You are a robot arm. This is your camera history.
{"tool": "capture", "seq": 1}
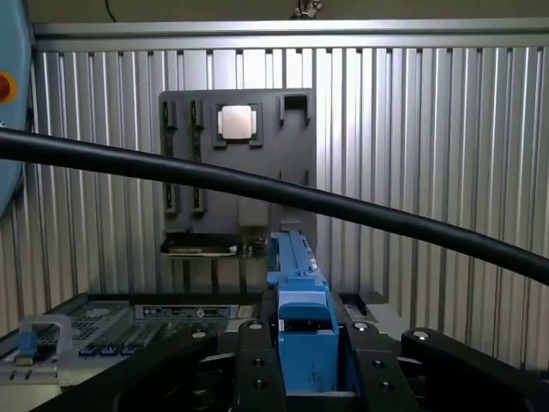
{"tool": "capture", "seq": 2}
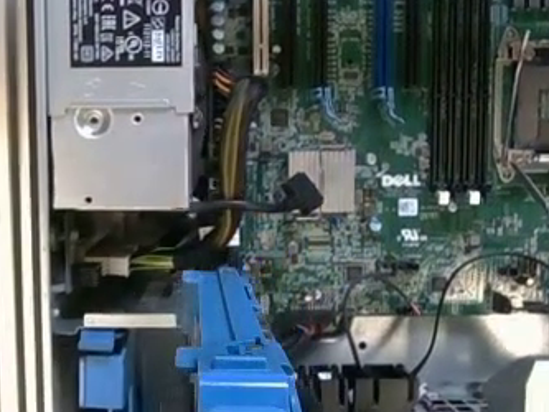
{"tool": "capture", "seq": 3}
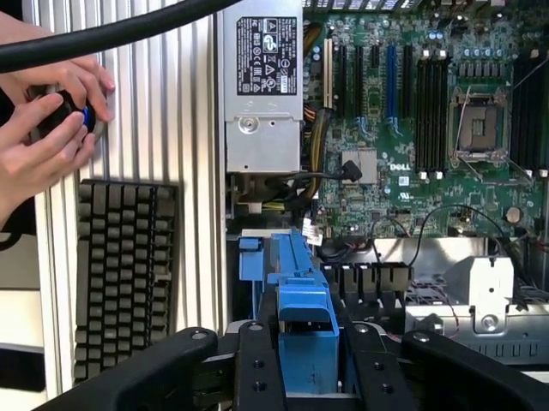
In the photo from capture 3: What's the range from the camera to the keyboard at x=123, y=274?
That's 433 mm.
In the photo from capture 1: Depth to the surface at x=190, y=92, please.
Looks like 443 mm.
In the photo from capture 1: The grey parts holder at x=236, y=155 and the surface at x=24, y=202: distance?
Best guess: 306 mm.
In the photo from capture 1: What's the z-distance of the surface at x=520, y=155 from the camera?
Roughly 456 mm from the viewpoint.
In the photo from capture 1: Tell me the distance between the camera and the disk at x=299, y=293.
119 mm, roughly.
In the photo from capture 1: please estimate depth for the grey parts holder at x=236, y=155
Estimated at 450 mm.
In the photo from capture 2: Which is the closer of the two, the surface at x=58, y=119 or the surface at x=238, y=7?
The surface at x=58, y=119, I think.
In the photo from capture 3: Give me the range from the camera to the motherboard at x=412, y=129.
436 mm.
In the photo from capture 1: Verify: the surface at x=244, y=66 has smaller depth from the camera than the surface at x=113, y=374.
No
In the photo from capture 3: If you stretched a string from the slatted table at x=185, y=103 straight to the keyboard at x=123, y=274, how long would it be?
Approximately 239 mm.
